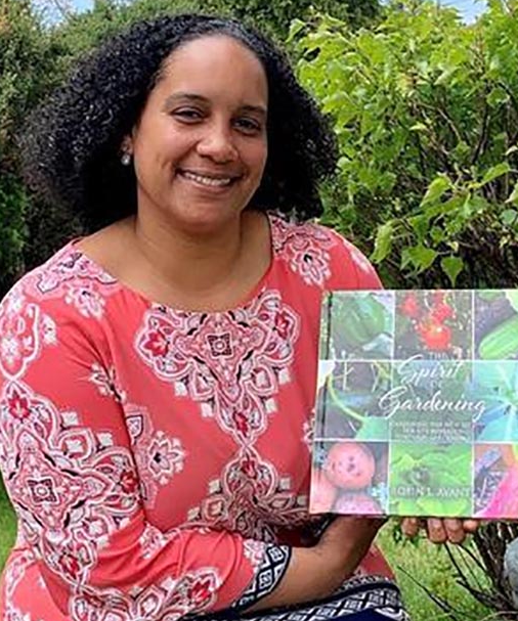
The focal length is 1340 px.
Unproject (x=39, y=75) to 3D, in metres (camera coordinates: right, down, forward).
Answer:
(-1.24, -1.32, 7.53)

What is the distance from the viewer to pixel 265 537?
7.49ft

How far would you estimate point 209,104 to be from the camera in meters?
2.18

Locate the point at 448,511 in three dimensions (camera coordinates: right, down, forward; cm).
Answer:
(27, 29, 193)

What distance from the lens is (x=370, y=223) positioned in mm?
3126

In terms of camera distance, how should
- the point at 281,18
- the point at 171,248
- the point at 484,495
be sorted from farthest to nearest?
the point at 281,18 → the point at 171,248 → the point at 484,495

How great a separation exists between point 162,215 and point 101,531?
0.55 metres

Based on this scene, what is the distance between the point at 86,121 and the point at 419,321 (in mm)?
724

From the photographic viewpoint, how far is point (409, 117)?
9.44ft

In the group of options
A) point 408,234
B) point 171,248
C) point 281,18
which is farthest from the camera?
point 281,18

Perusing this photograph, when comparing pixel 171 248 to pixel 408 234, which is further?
pixel 408 234

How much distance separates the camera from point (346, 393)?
203 cm

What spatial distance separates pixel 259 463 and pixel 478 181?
902mm

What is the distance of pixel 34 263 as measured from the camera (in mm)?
7840

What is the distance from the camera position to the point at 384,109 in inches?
113

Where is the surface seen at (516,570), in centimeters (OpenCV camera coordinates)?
(34, 34, 176)

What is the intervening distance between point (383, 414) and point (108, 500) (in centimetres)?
46

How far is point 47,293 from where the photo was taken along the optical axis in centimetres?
220

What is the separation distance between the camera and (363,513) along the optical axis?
196cm

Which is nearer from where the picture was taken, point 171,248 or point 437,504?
point 437,504

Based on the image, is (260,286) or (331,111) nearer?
(260,286)

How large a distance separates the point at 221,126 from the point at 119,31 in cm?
45

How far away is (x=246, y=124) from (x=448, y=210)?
532mm
